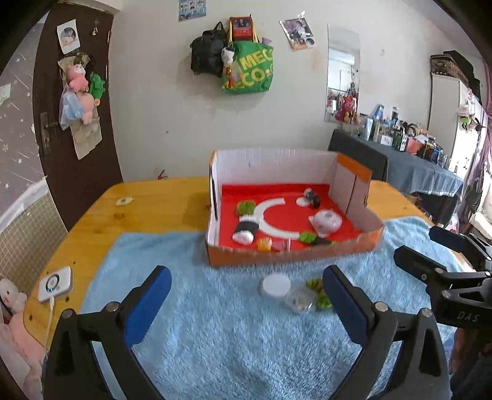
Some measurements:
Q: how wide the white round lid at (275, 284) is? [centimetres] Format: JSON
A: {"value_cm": 3.7}
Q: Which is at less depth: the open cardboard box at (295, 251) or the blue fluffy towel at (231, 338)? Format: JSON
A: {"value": "blue fluffy towel"}
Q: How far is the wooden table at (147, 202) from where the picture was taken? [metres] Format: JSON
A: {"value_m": 0.410}
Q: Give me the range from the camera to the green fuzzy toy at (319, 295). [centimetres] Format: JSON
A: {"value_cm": 19.6}
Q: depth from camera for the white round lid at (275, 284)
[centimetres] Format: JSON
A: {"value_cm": 22.0}
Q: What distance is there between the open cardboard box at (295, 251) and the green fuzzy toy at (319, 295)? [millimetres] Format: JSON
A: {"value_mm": 63}
